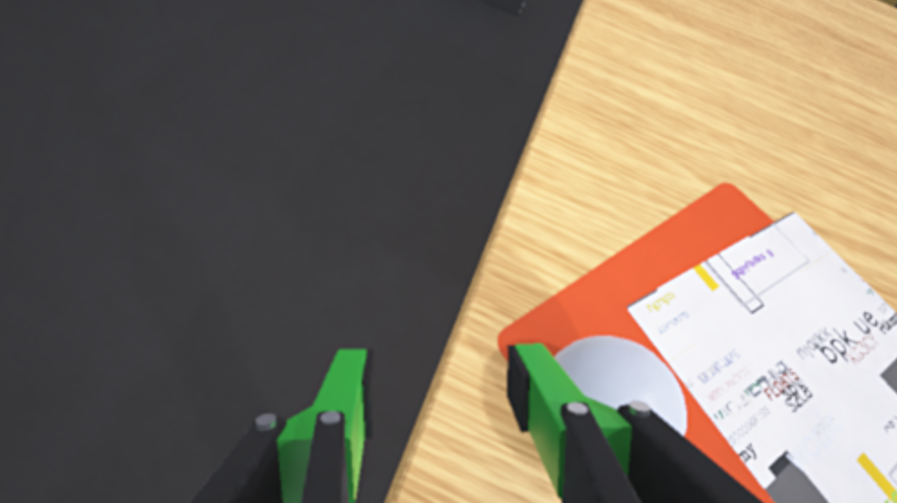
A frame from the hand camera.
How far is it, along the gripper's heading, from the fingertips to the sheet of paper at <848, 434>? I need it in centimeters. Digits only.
10.6
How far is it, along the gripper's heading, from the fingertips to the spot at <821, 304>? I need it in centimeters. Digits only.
17.2
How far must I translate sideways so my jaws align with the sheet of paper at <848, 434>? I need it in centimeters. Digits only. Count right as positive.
26.3
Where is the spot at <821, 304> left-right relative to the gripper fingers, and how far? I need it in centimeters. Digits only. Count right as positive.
29.4
